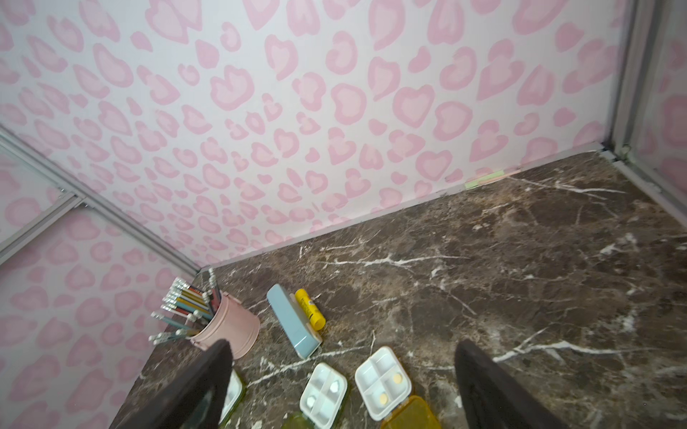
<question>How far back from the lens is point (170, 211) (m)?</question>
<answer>0.73 m</answer>
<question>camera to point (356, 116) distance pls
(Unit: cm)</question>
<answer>47 cm</answer>
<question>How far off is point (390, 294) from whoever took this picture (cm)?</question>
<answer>44 cm</answer>
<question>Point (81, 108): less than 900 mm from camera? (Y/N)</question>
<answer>Y</answer>
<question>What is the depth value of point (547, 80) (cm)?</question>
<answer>39 cm</answer>
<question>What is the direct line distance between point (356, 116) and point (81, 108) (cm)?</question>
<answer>62 cm</answer>
